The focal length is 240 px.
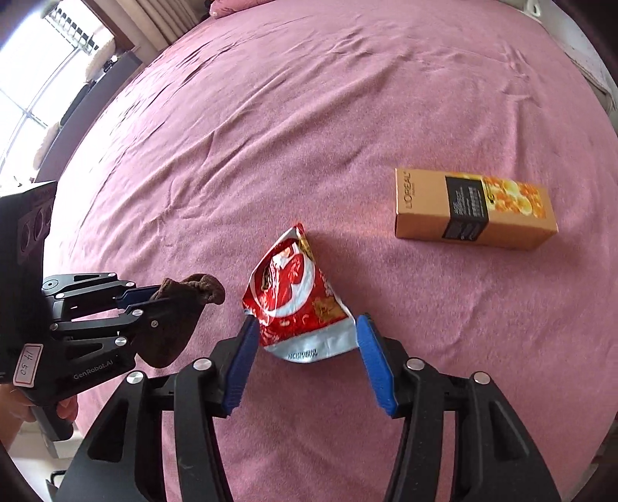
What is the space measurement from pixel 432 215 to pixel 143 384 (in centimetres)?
16.3

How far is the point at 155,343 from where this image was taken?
0.142 metres

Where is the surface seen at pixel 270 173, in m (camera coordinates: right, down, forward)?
(-0.034, -0.082, 0.213)

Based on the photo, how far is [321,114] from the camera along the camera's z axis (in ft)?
0.699

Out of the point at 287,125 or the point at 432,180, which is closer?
the point at 432,180

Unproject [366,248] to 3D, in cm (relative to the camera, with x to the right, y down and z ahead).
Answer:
(4.2, -0.8, 16.7)

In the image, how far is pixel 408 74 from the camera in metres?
0.204

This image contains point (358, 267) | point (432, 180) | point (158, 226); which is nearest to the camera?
point (432, 180)

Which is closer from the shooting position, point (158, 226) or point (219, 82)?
point (158, 226)

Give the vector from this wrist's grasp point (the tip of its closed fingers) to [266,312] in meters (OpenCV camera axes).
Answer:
(-0.028, -0.002, 0.022)

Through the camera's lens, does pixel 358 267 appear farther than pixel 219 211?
No

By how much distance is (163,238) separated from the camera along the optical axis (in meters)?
0.233

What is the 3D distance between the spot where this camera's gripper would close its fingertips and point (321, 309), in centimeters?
1.4

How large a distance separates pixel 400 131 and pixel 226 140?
0.196 meters

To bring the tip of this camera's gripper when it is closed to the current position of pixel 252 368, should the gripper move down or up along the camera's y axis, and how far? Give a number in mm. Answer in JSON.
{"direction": "down", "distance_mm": 47}

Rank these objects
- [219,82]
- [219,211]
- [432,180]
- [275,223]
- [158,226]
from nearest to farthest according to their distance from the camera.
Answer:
1. [432,180]
2. [275,223]
3. [219,211]
4. [158,226]
5. [219,82]

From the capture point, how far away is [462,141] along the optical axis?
0.164 m

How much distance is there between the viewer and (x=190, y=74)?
0.392 m

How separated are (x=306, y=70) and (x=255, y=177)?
197 millimetres

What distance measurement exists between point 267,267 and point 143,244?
191mm

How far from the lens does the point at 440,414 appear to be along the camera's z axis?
0.170 feet

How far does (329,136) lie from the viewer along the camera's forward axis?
0.205 m

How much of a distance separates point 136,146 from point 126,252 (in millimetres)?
253

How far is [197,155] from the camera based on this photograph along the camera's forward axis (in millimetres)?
256

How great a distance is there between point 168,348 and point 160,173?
0.244m

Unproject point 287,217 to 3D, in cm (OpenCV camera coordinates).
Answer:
(-1.7, -3.5, 19.4)

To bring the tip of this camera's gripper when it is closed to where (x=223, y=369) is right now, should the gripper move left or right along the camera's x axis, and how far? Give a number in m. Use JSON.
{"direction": "left", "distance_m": 0.032}
